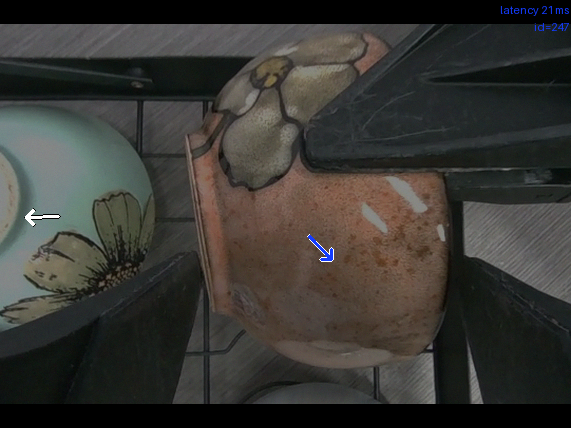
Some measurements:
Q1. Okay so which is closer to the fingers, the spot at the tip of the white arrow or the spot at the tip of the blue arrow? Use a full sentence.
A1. Of the spot at the tip of the white arrow and the spot at the tip of the blue arrow, the one the claw is nearest to is the spot at the tip of the blue arrow.

